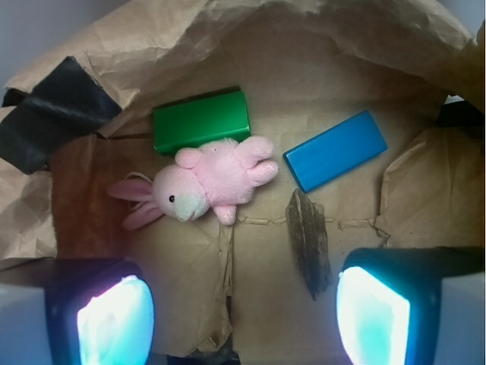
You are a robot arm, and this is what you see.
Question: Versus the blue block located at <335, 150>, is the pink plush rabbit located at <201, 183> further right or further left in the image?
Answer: left

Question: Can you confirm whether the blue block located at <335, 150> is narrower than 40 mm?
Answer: Yes.

